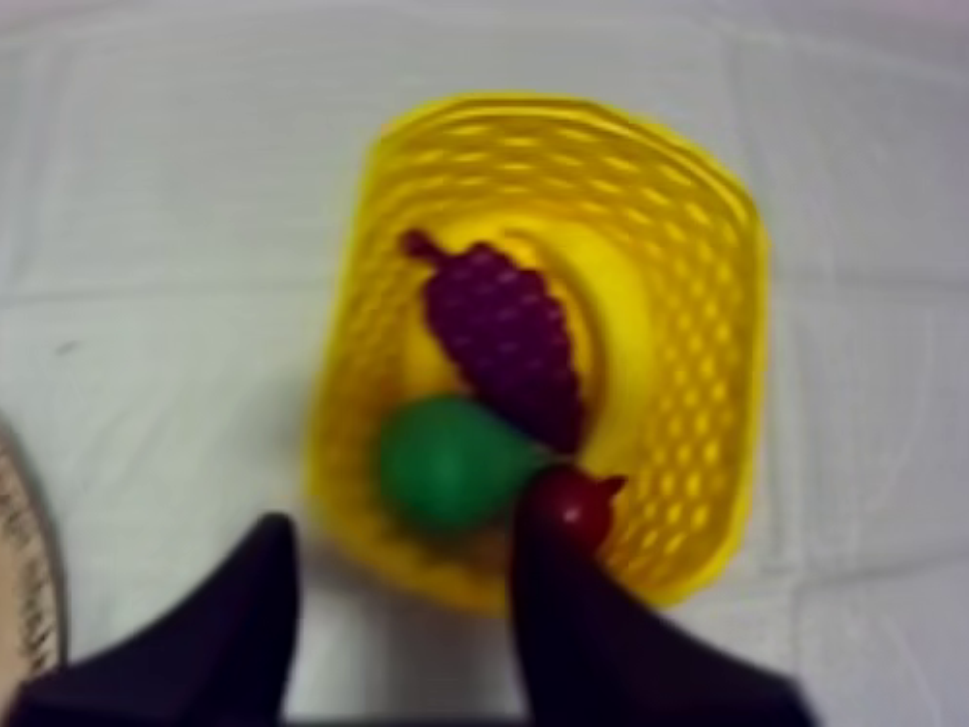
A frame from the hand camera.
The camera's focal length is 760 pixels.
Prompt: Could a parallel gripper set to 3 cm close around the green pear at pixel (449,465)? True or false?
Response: false

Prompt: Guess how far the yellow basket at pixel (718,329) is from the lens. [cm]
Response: 33

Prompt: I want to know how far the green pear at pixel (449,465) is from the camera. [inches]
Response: 12

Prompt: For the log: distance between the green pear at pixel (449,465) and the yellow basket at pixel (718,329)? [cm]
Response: 14

